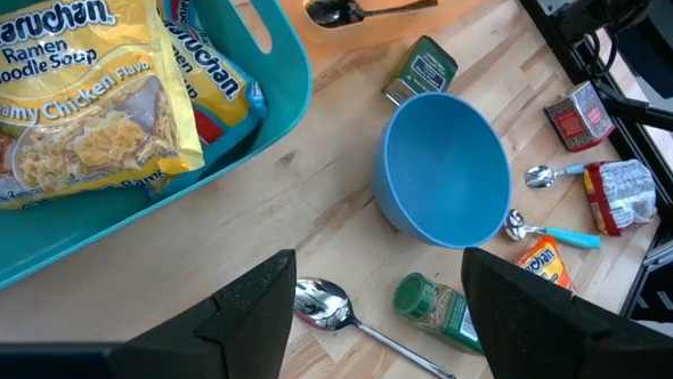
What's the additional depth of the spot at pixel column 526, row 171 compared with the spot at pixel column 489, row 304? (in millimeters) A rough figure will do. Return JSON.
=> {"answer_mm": 400}
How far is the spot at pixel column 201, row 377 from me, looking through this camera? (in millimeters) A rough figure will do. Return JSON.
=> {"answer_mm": 51}
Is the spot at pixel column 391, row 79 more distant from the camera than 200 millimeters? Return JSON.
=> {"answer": true}
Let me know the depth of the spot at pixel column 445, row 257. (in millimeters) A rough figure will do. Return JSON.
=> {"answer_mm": 400}
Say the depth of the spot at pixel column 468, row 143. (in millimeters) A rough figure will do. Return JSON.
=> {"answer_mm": 392}
